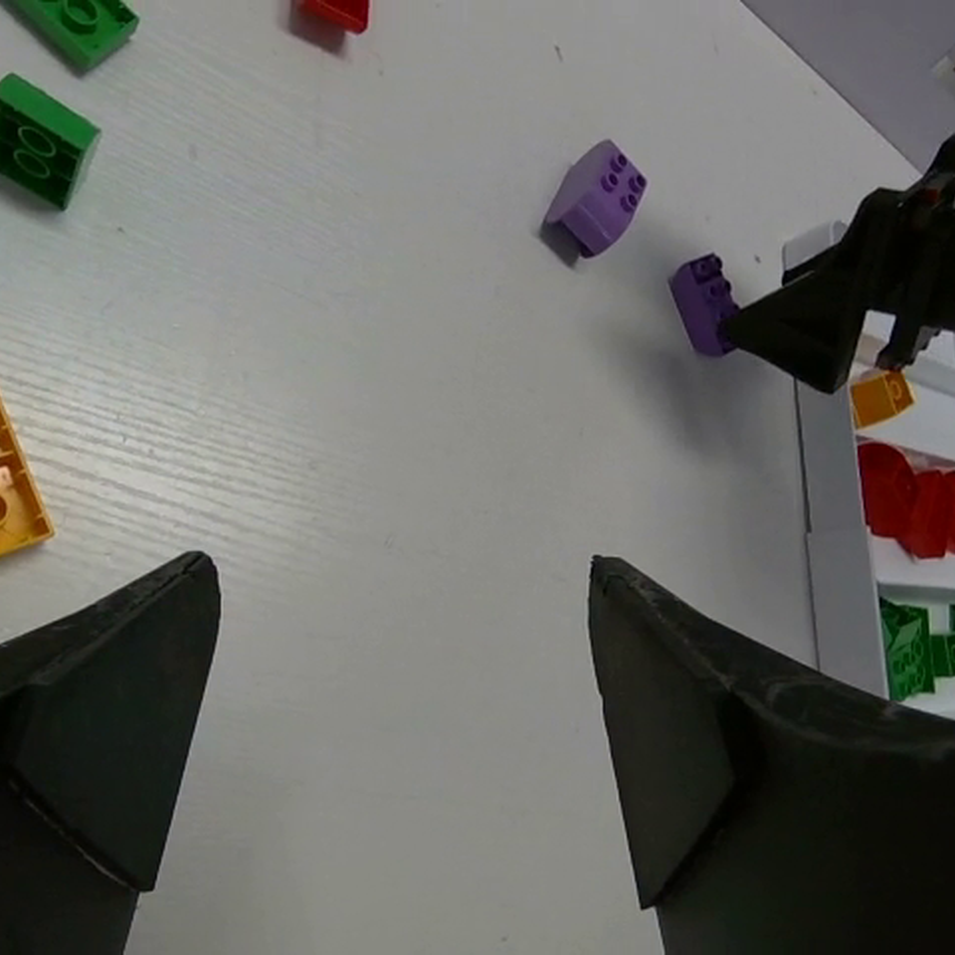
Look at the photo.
Suppose a laser rangefinder on the camera measures both. Which reflection returns sooner, the green lego located at (38, 140) or the purple lego located at (599, 193)?
the green lego
At a constant speed, which of the green lego located at (38, 140) or the purple lego located at (599, 193) would the camera reach later if heading straight for it?
the purple lego
Reading the objects left to right like words in a sentence, does the purple lego located at (599, 193) come after or before the green lego located at (38, 140)?
after
If a tool sweeps the green lego located at (38, 140) leftward in the camera image, does the green lego located at (38, 140) get closer to the purple lego located at (599, 193)?
no
